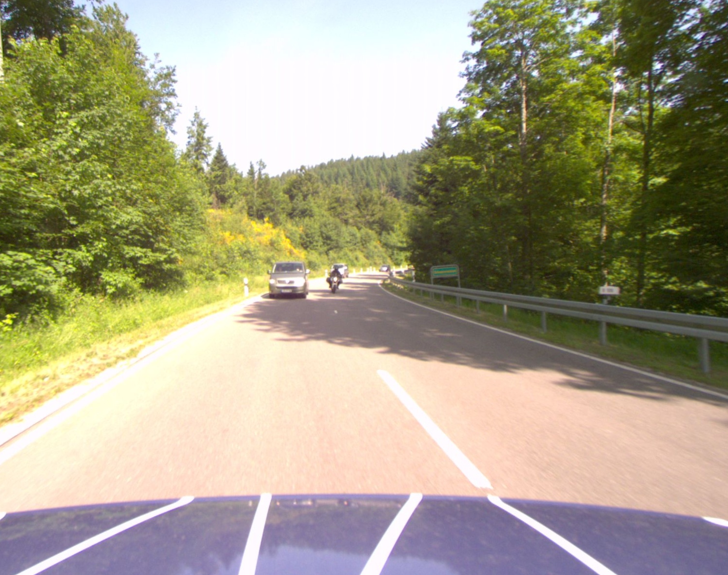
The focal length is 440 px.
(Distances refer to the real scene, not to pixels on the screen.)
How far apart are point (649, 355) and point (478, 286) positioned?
1354cm

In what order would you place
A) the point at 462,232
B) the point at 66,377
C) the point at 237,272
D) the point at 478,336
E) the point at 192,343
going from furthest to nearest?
1. the point at 237,272
2. the point at 462,232
3. the point at 478,336
4. the point at 192,343
5. the point at 66,377

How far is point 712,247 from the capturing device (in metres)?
12.8

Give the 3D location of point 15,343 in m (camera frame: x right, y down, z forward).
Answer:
(-7.12, 1.17, 7.82)

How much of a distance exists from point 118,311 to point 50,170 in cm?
492

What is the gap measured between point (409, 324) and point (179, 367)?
740 cm

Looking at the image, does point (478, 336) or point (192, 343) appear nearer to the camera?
point (192, 343)

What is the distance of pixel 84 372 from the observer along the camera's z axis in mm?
6275

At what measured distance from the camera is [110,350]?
27.8 feet

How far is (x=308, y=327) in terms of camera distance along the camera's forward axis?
12.2 metres

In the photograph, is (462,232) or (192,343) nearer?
(192,343)

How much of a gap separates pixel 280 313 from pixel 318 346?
660 centimetres

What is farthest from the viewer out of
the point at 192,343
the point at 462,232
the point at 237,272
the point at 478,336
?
the point at 237,272

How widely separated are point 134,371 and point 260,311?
970cm

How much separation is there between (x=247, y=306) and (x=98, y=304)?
690cm

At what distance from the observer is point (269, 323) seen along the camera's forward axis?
13123mm

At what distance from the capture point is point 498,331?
12.2 metres

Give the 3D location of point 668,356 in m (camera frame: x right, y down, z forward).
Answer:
(5.74, 1.34, 10.34)

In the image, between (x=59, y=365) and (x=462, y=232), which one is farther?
(x=462, y=232)

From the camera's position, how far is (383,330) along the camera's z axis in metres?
11.8

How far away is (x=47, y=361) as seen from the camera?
782 cm

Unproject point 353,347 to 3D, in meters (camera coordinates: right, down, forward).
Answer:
(-0.32, 1.22, 9.29)

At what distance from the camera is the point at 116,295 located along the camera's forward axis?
14994mm
